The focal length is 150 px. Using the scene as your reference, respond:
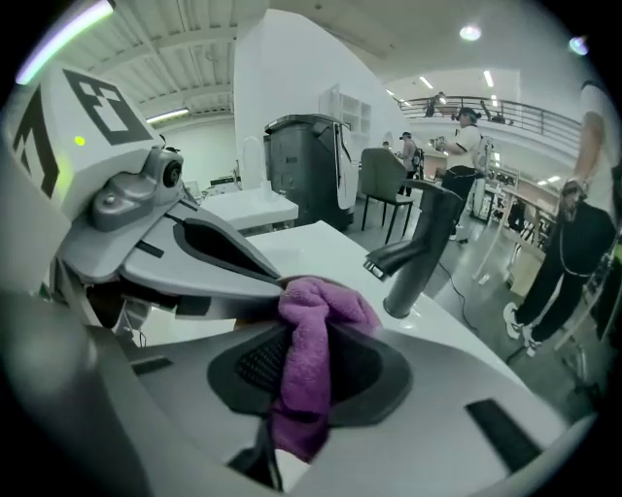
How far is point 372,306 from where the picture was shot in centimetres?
20.6

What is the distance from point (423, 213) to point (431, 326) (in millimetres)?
162

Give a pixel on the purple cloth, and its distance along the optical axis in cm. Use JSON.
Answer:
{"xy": [313, 325], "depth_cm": 8.8}

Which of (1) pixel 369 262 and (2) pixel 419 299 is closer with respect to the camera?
(1) pixel 369 262

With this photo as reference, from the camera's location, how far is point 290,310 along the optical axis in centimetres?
9.6

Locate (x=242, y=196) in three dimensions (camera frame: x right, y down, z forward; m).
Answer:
(-0.416, -0.297, 0.827)

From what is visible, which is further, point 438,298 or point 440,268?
point 440,268

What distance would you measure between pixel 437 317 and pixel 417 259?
0.399ft

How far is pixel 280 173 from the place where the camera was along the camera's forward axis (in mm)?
1091

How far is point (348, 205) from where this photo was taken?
1339mm

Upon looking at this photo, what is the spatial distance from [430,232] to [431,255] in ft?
0.087

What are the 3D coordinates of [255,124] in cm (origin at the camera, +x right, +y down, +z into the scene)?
(-48.4, -105.3, 102.3)

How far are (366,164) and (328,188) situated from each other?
38.5 centimetres

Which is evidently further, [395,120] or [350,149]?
[395,120]

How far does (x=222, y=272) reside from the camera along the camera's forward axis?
0.238ft

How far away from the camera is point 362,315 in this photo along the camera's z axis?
0.094 metres

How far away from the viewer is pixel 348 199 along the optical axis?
1325 millimetres

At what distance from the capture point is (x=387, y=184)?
0.998 m
